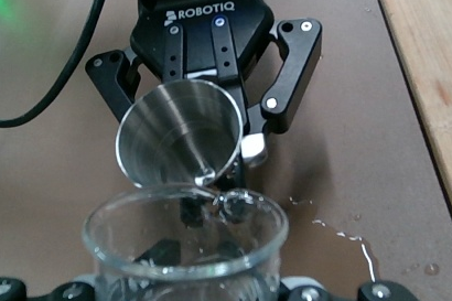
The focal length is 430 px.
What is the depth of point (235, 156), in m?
0.18
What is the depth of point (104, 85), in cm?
24.7
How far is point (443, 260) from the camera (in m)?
0.21
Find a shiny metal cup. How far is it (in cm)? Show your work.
Position in the image: (179, 137)
Opposite edges: (118, 134), (241, 132)
Apparent span = √((241 − 118)² + (134 − 132)²) = 123 px
Physical span ≈ 5.9 cm
Depth = focal length × physical span / apparent span = 430 × 5.9 / 123 = 20.6 cm
